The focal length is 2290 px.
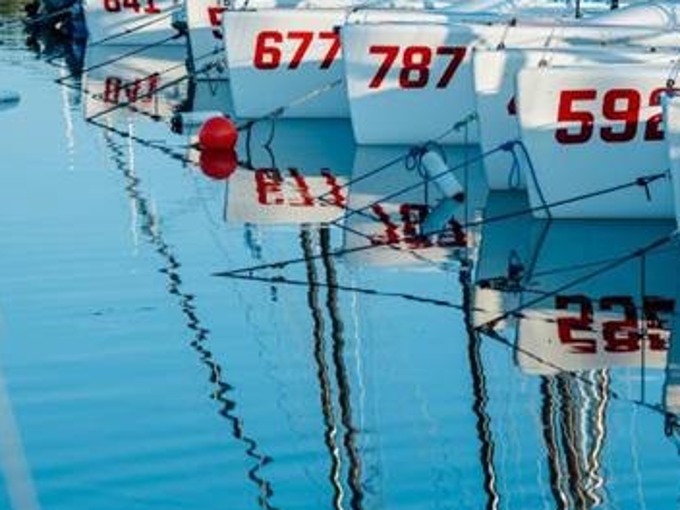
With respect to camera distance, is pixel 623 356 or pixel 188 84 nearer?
pixel 623 356

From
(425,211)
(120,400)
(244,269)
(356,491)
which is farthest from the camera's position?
(425,211)

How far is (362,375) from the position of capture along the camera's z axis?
42.6ft

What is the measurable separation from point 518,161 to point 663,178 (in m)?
2.08

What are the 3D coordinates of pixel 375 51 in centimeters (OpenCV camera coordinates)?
(36, -203, 2288)

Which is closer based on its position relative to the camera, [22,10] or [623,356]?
[623,356]

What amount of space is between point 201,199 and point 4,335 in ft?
20.5

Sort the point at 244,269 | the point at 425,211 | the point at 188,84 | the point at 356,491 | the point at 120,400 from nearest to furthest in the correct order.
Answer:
the point at 356,491, the point at 120,400, the point at 244,269, the point at 425,211, the point at 188,84

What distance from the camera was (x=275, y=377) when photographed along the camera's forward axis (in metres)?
12.9

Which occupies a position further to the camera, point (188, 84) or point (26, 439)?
point (188, 84)

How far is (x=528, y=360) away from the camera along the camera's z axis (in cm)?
1346

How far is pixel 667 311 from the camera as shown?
15.0m

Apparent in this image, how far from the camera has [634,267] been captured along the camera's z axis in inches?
650

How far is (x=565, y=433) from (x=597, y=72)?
20.7 feet

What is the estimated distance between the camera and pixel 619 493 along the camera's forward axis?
34.2 feet

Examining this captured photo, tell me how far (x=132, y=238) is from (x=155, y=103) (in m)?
11.3

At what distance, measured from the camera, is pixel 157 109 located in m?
28.7

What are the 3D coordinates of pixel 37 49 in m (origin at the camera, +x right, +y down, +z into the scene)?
(-4.90, -3.34, 37.57)

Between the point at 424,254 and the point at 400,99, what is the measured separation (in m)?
6.40

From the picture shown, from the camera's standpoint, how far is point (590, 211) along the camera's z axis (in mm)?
18332

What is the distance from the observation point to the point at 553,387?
12706 millimetres

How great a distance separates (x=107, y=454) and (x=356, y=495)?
1412 millimetres

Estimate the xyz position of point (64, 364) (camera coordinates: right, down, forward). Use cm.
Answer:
(-159, 63, 1335)
